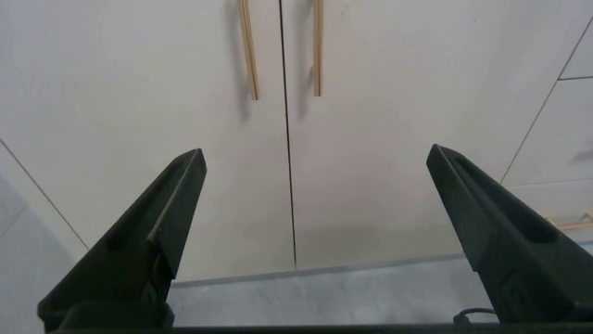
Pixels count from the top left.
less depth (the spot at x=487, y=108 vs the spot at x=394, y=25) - The spot at x=394, y=25.
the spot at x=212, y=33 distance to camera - 34.4 cm.
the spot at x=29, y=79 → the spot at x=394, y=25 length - 43.9 cm.
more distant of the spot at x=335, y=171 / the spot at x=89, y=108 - The spot at x=335, y=171.
